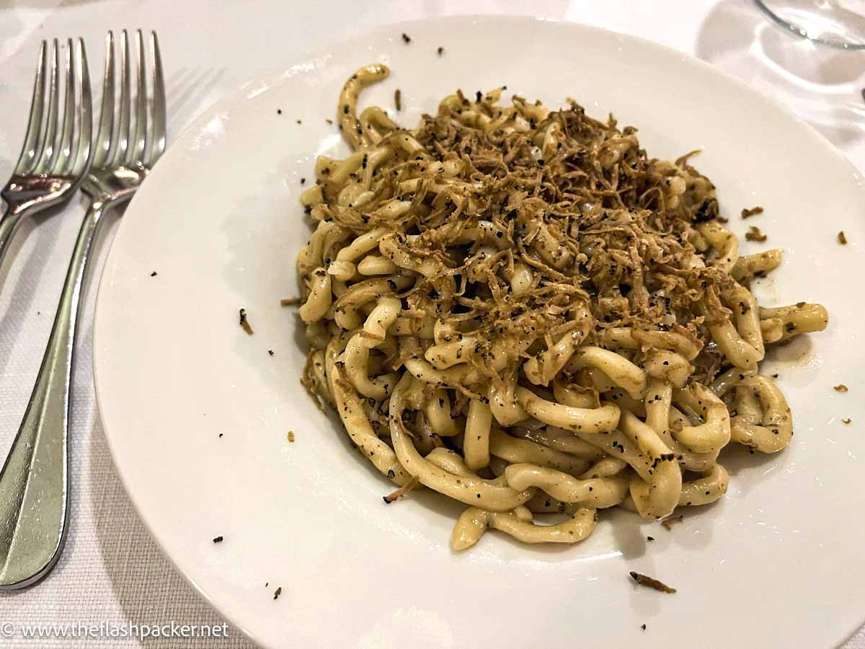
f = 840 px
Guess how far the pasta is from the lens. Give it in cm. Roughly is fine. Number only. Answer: 22
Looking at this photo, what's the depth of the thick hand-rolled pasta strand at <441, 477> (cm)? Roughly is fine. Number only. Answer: 23
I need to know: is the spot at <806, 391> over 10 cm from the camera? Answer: Yes.
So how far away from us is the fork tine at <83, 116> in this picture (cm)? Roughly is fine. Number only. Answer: 32
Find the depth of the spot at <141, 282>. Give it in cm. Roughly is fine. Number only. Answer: 23
